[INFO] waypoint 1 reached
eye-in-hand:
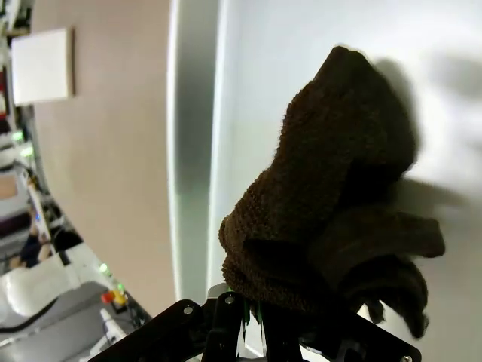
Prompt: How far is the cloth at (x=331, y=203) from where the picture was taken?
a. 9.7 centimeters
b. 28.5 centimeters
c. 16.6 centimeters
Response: a. 9.7 centimeters

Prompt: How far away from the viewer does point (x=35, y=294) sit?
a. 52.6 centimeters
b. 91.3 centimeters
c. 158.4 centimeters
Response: a. 52.6 centimeters

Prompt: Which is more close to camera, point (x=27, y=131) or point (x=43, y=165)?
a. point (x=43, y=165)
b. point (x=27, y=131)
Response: a. point (x=43, y=165)

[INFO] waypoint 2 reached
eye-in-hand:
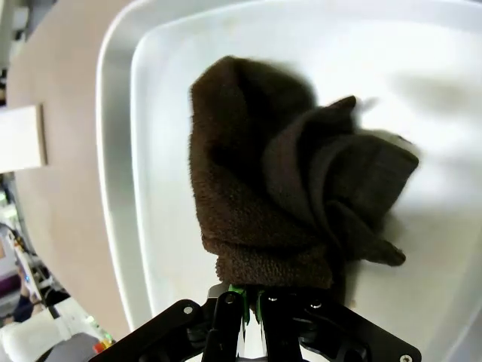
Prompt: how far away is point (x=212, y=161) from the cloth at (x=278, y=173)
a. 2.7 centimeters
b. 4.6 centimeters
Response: a. 2.7 centimeters

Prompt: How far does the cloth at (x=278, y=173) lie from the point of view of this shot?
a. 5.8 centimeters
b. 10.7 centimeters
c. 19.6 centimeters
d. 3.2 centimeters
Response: b. 10.7 centimeters

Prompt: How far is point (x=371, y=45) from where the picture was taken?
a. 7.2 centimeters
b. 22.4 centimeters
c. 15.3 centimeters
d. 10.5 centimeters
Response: d. 10.5 centimeters

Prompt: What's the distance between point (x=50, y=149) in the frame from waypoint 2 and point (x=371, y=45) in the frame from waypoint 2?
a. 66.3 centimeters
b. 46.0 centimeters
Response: b. 46.0 centimeters

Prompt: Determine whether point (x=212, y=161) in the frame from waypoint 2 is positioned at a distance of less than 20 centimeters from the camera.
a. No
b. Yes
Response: b. Yes

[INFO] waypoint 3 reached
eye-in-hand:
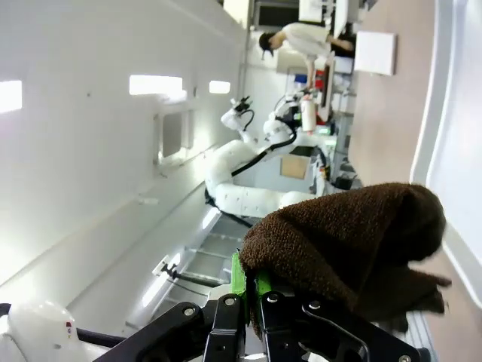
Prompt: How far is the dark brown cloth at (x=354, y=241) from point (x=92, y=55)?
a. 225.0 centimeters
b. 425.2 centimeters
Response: a. 225.0 centimeters

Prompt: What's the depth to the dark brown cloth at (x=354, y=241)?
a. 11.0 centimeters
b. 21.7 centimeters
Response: a. 11.0 centimeters

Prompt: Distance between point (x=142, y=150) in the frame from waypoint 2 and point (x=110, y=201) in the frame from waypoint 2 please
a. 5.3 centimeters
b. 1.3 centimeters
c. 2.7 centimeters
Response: a. 5.3 centimeters

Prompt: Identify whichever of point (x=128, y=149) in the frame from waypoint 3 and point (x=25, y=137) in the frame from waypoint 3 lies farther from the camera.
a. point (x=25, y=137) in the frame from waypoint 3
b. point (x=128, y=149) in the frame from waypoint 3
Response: b. point (x=128, y=149) in the frame from waypoint 3

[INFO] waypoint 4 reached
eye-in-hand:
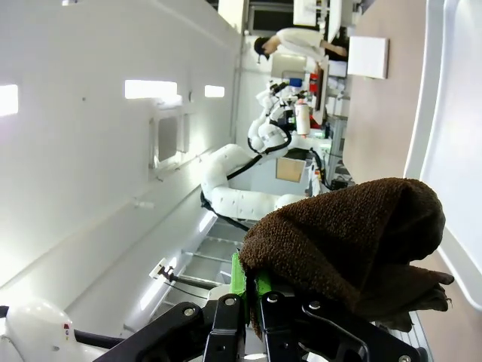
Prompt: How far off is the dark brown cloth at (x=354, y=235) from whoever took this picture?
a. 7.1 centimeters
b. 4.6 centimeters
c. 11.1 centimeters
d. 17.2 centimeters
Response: c. 11.1 centimeters

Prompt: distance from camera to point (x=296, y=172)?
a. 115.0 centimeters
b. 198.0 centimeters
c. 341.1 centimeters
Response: c. 341.1 centimeters

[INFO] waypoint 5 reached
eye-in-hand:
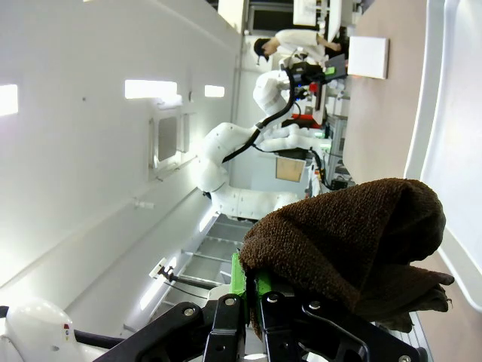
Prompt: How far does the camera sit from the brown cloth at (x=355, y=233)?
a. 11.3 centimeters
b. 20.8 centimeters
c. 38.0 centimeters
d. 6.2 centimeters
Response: a. 11.3 centimeters

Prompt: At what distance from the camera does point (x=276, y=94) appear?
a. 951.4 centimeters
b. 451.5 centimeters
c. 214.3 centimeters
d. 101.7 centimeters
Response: d. 101.7 centimeters

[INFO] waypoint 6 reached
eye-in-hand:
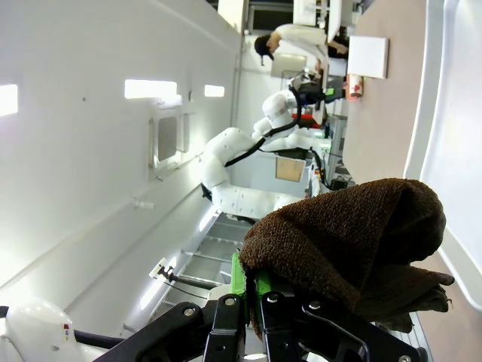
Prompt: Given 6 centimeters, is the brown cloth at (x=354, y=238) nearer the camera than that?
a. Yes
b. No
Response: b. No

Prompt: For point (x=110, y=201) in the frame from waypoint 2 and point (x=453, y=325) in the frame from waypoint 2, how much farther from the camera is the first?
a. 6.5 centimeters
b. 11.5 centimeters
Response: b. 11.5 centimeters

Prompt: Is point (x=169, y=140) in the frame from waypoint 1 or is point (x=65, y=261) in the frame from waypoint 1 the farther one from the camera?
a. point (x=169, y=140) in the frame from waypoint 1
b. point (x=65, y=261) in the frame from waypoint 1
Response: b. point (x=65, y=261) in the frame from waypoint 1

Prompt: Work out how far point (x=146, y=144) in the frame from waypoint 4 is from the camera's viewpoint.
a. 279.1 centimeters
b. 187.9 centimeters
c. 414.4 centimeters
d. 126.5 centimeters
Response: a. 279.1 centimeters

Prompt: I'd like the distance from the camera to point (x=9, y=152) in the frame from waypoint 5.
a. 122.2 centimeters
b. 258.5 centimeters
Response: a. 122.2 centimeters

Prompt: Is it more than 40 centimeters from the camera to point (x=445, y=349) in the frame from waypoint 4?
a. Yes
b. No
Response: b. No

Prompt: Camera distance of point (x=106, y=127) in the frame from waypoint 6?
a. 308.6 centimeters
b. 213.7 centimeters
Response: b. 213.7 centimeters

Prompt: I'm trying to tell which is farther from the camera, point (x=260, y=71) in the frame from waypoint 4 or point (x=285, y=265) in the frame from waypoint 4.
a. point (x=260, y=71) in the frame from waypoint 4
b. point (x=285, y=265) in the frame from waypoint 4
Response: a. point (x=260, y=71) in the frame from waypoint 4

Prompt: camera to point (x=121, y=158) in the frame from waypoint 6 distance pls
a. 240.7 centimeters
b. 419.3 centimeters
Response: a. 240.7 centimeters

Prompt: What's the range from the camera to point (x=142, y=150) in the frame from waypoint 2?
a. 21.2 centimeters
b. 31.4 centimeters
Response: a. 21.2 centimeters

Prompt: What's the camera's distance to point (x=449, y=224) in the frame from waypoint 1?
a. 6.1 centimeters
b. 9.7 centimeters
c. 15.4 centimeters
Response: b. 9.7 centimeters

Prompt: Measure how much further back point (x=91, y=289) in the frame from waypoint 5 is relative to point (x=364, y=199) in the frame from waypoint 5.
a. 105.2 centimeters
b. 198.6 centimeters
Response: b. 198.6 centimeters

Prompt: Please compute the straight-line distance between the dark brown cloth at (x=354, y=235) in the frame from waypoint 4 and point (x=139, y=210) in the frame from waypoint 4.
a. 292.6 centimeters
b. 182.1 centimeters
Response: a. 292.6 centimeters

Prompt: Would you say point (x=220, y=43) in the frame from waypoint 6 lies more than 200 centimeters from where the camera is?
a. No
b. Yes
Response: b. Yes

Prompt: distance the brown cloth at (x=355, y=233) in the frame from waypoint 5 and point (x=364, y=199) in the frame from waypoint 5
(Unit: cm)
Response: 1.6 centimeters.

